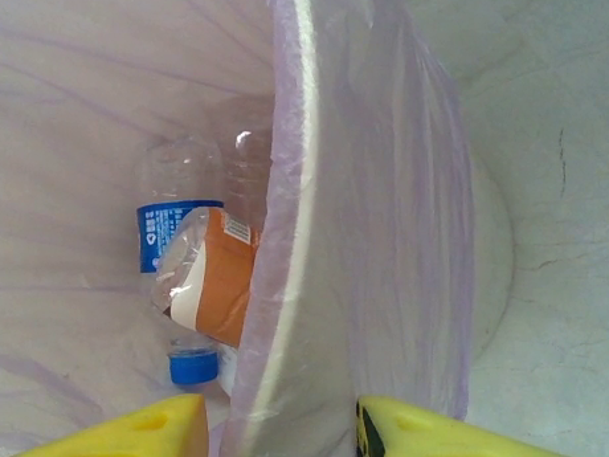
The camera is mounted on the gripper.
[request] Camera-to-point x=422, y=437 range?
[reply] 2.9 in
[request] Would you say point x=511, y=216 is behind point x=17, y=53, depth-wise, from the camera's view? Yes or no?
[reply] Yes
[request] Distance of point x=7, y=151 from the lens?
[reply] 10.4 in
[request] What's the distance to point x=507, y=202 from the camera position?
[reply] 13.9 in
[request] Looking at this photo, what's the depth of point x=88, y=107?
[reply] 11.0 in
